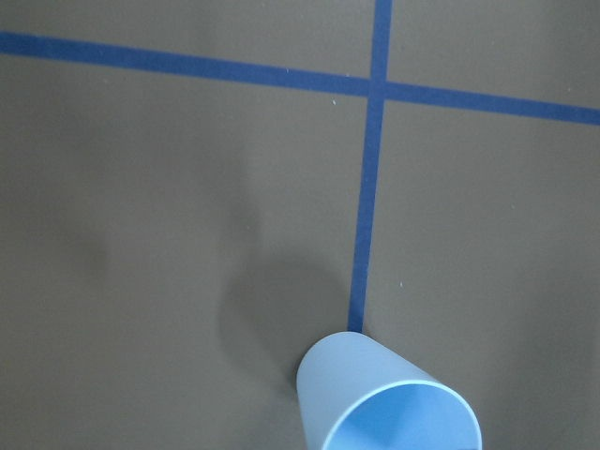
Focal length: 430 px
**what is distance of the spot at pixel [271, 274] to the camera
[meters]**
0.246

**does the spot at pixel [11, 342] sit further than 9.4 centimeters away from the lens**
Yep.

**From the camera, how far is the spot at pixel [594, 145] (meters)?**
0.283

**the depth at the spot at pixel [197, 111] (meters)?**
0.224

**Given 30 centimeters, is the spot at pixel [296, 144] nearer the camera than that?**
Yep.

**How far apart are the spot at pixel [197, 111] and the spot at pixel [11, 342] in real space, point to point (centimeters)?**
15.1

